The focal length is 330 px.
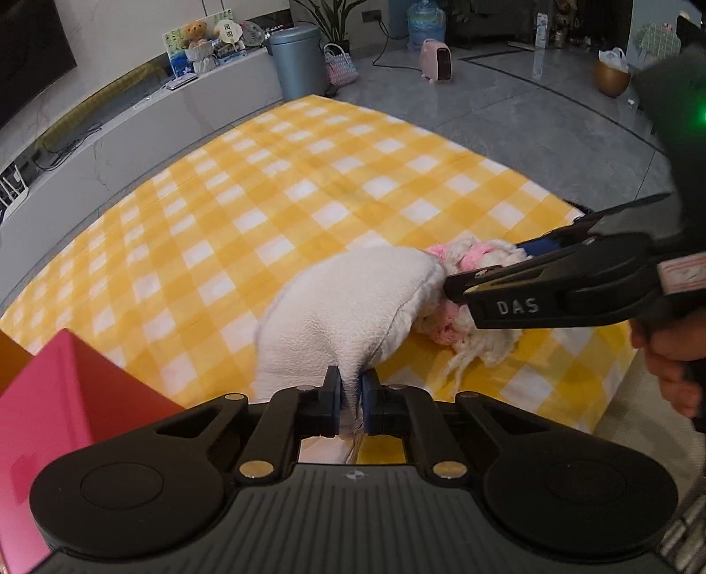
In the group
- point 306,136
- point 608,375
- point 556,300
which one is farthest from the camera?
point 306,136

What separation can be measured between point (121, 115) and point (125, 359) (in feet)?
5.115

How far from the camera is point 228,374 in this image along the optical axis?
0.712ft

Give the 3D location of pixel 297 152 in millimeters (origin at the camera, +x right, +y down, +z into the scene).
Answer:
(-69, -173, 367)

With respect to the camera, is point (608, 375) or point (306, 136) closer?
point (608, 375)

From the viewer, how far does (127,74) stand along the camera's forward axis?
3.446ft

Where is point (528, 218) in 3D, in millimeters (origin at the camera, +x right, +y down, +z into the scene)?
(161, -72, 270)

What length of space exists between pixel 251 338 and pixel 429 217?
0.178 m

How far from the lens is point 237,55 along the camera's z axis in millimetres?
1247

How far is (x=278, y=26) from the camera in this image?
1.323 m

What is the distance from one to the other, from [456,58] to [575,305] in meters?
2.384

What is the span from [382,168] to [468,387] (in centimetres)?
23.8

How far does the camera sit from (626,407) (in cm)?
19.0

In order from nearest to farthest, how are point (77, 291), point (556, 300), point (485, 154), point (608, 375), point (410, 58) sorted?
point (556, 300) < point (608, 375) < point (77, 291) < point (485, 154) < point (410, 58)

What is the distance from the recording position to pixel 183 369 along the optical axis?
221mm

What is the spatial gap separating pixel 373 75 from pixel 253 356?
1870 mm

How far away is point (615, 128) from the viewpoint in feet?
3.752

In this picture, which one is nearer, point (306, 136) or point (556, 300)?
point (556, 300)

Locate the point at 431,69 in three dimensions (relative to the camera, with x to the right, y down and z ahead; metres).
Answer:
(0.400, -1.176, 1.389)

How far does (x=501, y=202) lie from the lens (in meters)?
0.284

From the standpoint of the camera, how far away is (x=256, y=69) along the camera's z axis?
1.278 metres

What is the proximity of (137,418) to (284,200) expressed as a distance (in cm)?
24.4

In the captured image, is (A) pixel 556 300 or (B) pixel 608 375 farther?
(B) pixel 608 375
